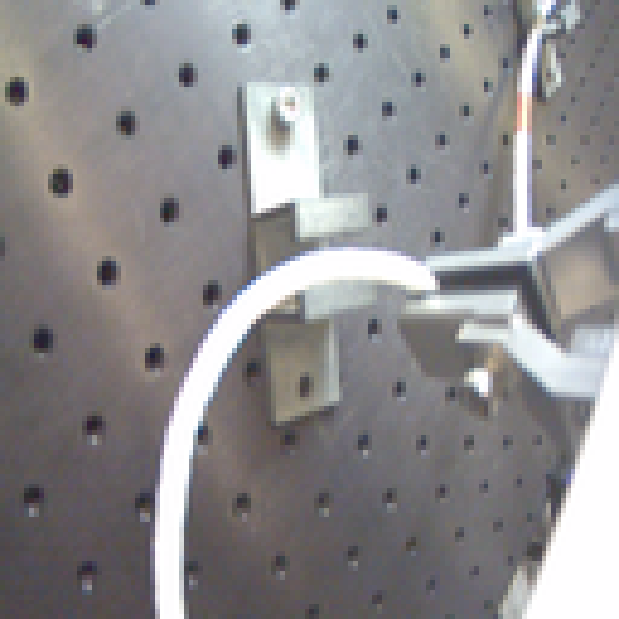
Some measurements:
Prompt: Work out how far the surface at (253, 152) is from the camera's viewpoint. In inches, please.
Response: approx. 6.2in

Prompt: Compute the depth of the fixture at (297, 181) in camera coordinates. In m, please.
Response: approx. 0.167m

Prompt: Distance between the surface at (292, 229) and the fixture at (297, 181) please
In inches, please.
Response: approx. 1.2in

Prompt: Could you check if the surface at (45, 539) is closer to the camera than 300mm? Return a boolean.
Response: true

